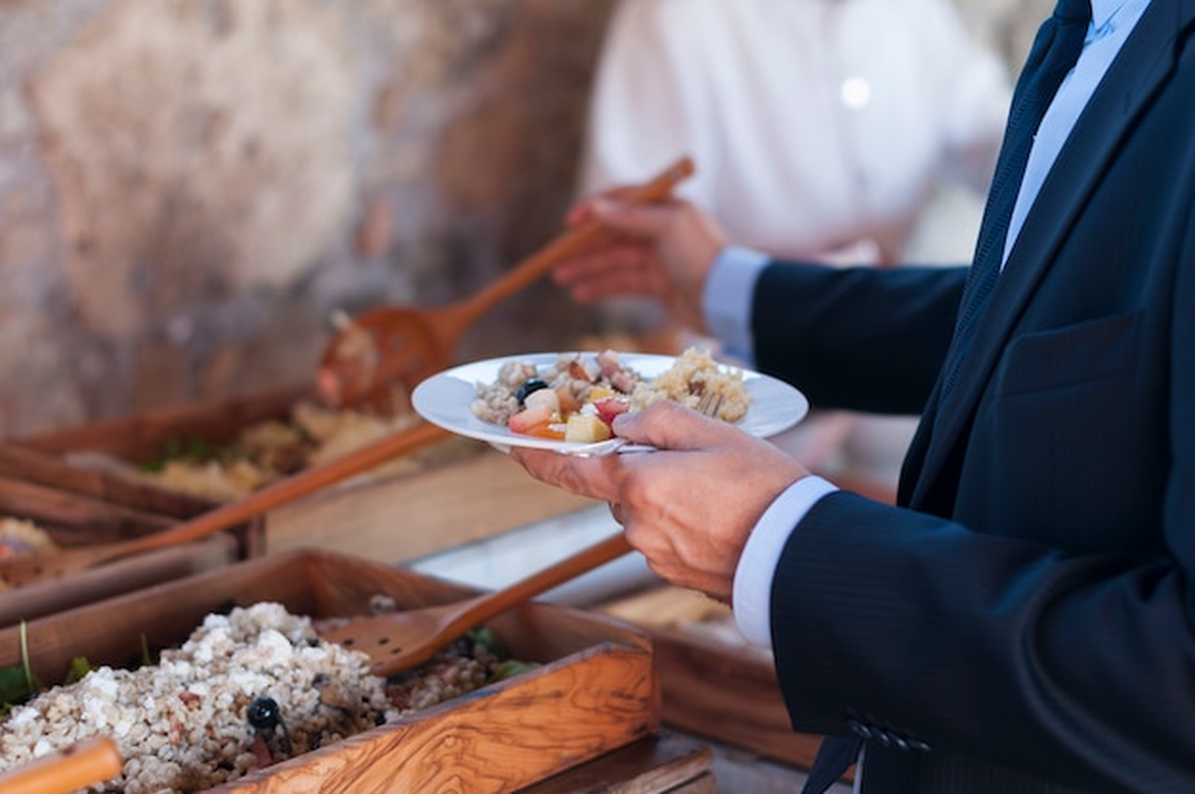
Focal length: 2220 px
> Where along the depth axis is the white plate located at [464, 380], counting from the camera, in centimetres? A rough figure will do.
In camera coordinates, the white plate located at [464, 380] has a depth of 113 cm.
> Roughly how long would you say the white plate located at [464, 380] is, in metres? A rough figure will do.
The overall length of the white plate located at [464, 380] works out to 0.19 m.
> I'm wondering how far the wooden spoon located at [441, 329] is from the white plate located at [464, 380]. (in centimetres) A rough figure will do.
The white plate located at [464, 380] and the wooden spoon located at [441, 329] are 51 cm apart.
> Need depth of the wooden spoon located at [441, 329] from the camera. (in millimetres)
The wooden spoon located at [441, 329] has a depth from the camera of 1632 mm.
